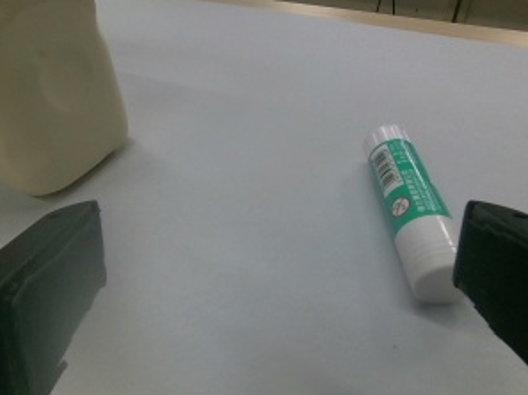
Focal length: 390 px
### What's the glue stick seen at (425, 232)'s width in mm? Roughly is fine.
24 mm

